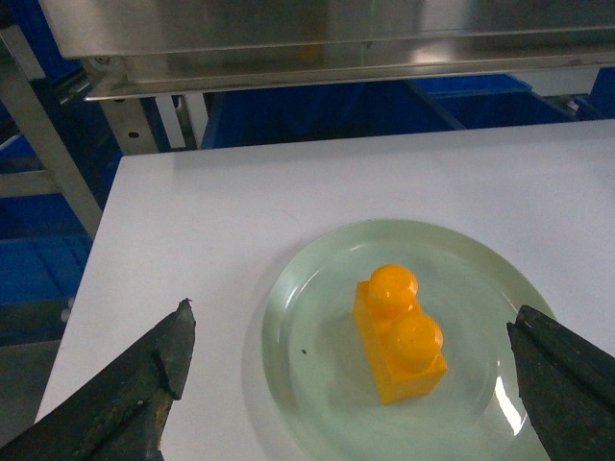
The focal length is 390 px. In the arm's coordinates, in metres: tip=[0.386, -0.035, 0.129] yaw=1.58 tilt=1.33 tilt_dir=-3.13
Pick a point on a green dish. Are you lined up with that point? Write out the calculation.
Green dish: at (317, 385)
Spot straight below the gripper: below the image
Offset right in the image ≈ -0.012 m
Offset up in the image ≈ 0.047 m
Image right, in the arm's axes = (cos(yaw), sin(yaw)) = (cos(1.58), sin(1.58)) = (-0.009, 1.000)
Image up, in the arm's axes = (-sin(yaw), cos(yaw)) = (-1.000, -0.009)
Move = offset right × image right + offset up × image up = -0.012 × (-0.009, 1.000) + 0.047 × (-1.000, -0.009) = (-0.047, -0.012) m
Goal = tip + move = (0.386, -0.035) + (-0.047, -0.012) = (0.339, -0.047) m
Length of the move = √((-0.047)² + (-0.012)²) = 0.049 m
Lined up (within 0.02 m)? 0.049 ≥ 0.02, so no
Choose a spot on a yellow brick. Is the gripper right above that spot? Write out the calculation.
Yellow brick: at (399, 334)
Spot straight below the gripper: below the image
Offset right in the image ≈ 0.030 m
Offset up in the image ≈ 0.048 m
Image right, in the arm's axes = (cos(yaw), sin(yaw)) = (cos(1.58), sin(1.58)) = (-0.009, 1.000)
Image up, in the arm's axes = (-sin(yaw), cos(yaw)) = (-1.000, -0.009)
Move = offset right × image right + offset up × image up = 0.030 × (-0.009, 1.000) + 0.048 × (-1.000, -0.009) = (-0.048, 0.030) m
Goal = tip + move = (0.386, -0.035) + (-0.048, 0.030) = (0.338, -0.005) m
Length of the move = √((-0.048)² + 0.030²) = 0.057 m
Lined up (within 0.02 m)? 0.057 ≥ 0.02, so no
